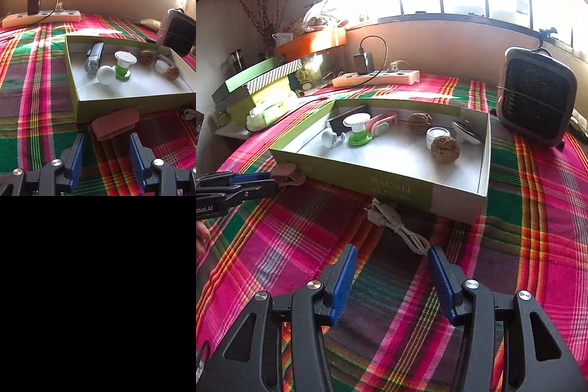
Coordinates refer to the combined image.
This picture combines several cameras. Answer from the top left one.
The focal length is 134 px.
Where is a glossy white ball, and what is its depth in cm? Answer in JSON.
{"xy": [106, 75], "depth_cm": 17.0}
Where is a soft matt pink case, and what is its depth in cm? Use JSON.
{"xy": [115, 124], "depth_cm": 12.4}
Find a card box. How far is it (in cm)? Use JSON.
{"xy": [150, 105], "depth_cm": 15.1}
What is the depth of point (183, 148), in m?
0.147
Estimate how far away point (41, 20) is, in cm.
30.9
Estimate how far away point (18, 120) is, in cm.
12.2
